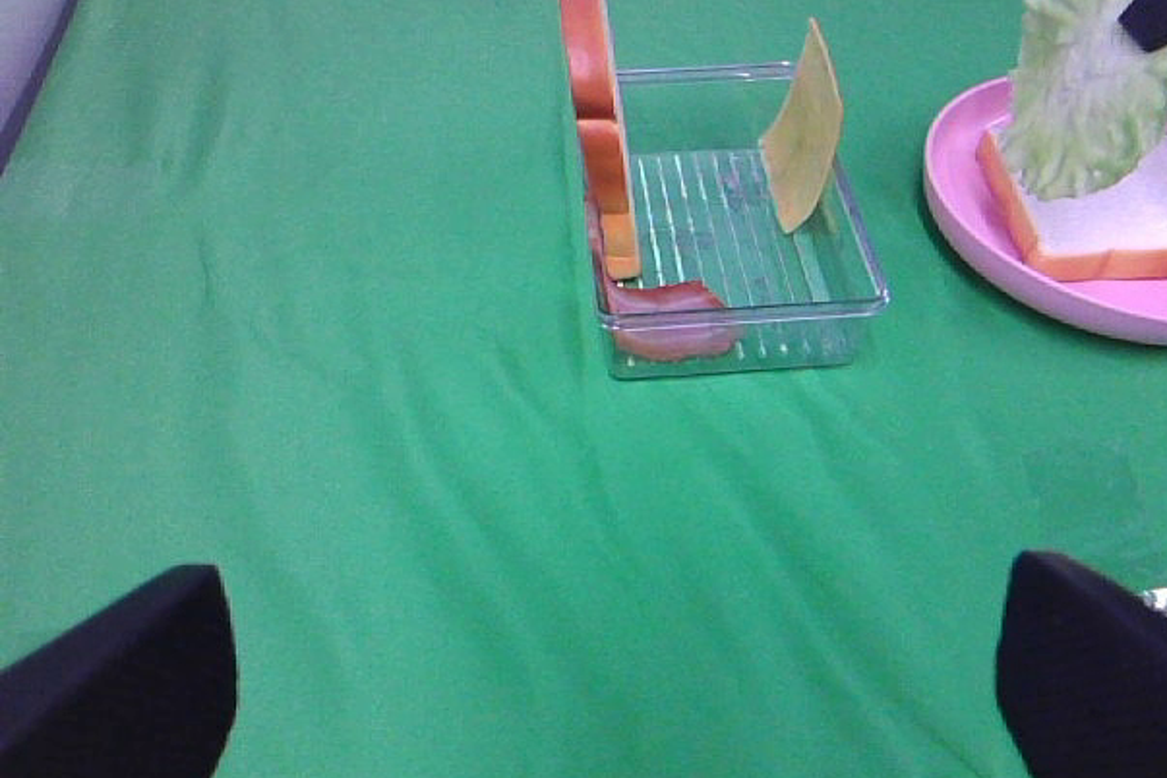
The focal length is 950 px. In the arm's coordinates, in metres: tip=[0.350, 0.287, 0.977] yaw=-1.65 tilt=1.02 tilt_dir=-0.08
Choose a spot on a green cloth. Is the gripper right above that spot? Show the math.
Green cloth: at (577, 624)
Going straight down, the gripper lands: below the image
Offset right in the image: about -0.008 m
Offset up in the image: about 0.106 m
Image right, in the arm's axes = (cos(yaw), sin(yaw)) = (cos(-1.65), sin(-1.65)) = (-0.079, -0.997)
Image up, in the arm's axes = (-sin(yaw), cos(yaw)) = (0.997, -0.079)
Move = offset right * image right + offset up * image up = -0.008 * (-0.079, -0.997) + 0.106 * (0.997, -0.079) = (0.106, 0.000) m
New position = tip + move = (0.350, 0.287) + (0.106, 0.000) = (0.456, 0.287) m
Distance to move = sqrt(0.106^2 + 0.000^2) = 0.106 m
Lined up (within 0.02 m)? 0.106 >= 0.02, so no
